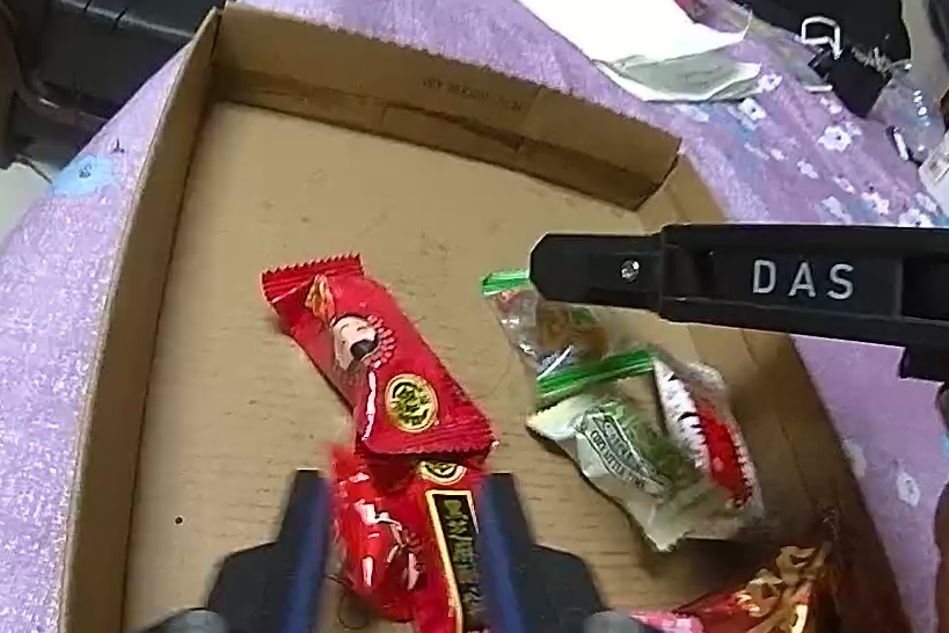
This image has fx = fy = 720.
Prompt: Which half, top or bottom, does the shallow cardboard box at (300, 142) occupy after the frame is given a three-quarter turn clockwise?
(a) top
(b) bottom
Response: (b)

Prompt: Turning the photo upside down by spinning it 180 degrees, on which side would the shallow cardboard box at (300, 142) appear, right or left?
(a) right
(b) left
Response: (a)

